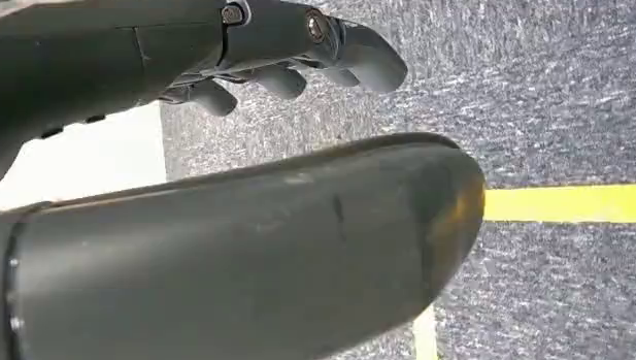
[INFO] point (603, 123) depth (from camera): 0.464 metres.
[INFO] point (575, 193) to point (155, 137) straight line: 0.990 metres.
[INFO] est. distance point (489, 248) to point (535, 312): 0.084 metres.
[INFO] more distant: point (155, 137) or point (575, 193): Point (155, 137).
